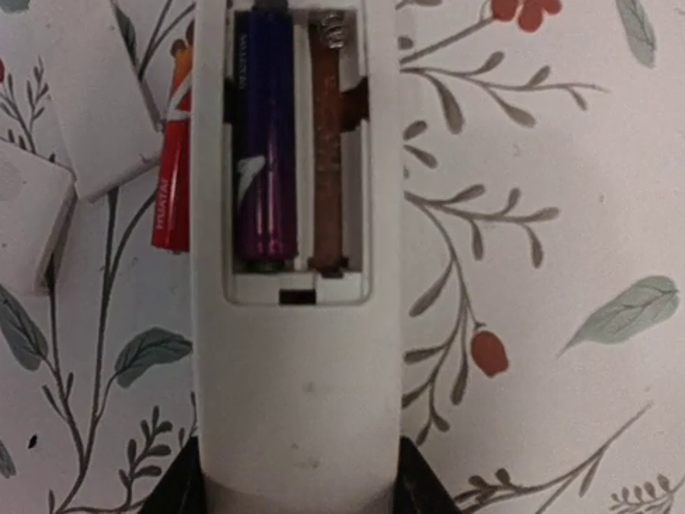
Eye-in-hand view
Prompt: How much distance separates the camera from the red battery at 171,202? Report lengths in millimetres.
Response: 96mm

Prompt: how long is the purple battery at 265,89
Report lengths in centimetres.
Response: 4.4cm

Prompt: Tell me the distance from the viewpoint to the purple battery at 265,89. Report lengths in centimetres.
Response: 7.6cm

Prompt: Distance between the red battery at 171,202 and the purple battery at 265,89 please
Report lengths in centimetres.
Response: 3.3cm

